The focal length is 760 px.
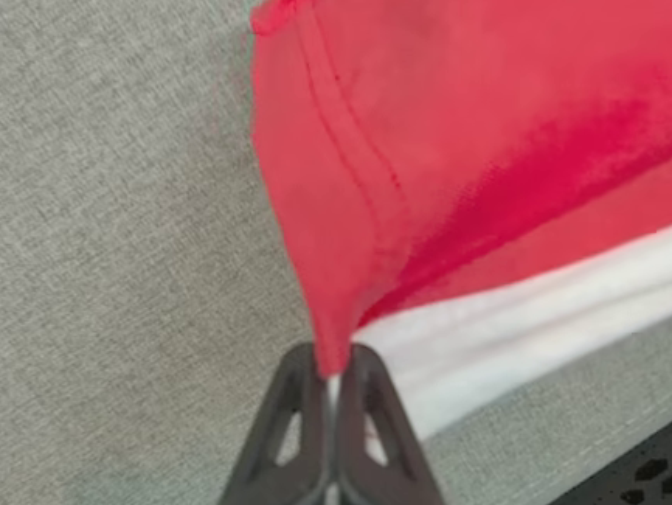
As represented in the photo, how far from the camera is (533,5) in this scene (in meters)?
0.201

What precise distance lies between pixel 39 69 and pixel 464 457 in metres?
0.167

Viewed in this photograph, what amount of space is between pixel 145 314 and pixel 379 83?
90 mm

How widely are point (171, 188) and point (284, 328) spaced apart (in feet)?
0.166

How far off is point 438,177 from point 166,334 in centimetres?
8.8

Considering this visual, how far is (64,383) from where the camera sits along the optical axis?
8.27 inches

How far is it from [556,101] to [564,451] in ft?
0.367

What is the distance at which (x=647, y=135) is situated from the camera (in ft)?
0.623

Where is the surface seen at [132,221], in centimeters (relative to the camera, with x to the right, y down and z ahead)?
(-5.7, -0.9, 21.1)

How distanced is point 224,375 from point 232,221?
44 mm

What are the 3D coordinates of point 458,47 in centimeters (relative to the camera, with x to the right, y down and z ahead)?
(3.0, -5.1, 19.5)

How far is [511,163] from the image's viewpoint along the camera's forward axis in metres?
0.186

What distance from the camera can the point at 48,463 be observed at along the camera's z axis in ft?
0.692

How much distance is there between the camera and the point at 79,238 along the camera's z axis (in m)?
0.209

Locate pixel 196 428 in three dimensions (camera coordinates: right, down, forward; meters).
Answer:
(-0.041, 0.051, 0.217)

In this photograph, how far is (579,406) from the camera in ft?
0.786

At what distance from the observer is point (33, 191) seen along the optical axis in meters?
0.207

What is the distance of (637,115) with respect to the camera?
192 mm
